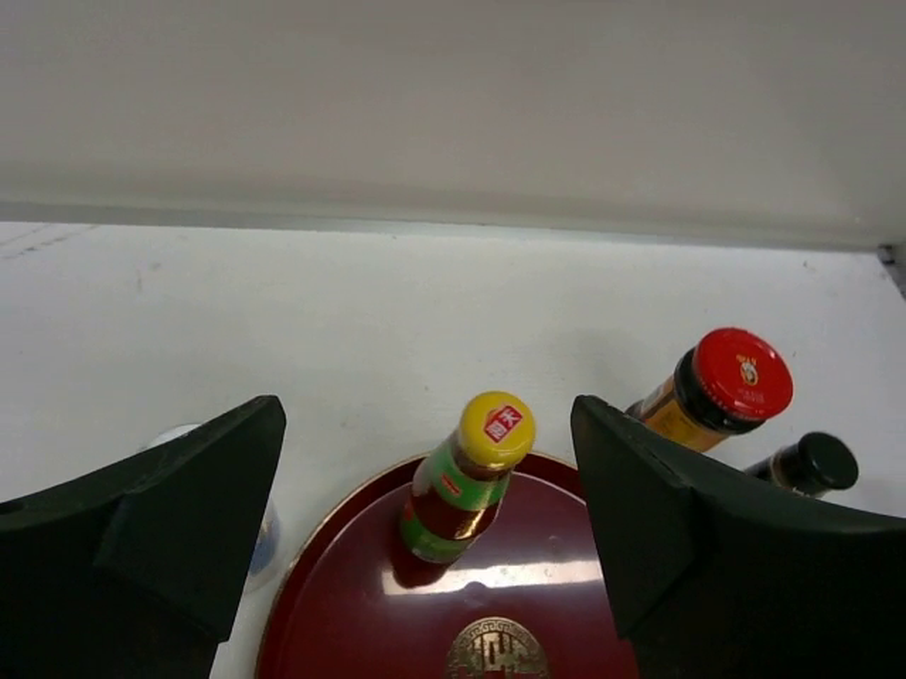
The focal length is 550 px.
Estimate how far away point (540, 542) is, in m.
0.407
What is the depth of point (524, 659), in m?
0.365
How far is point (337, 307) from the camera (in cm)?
48.4
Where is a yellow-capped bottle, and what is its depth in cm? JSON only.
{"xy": [460, 481], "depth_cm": 26.4}
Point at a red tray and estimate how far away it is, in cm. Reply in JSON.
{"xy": [520, 608], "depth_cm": 38.1}
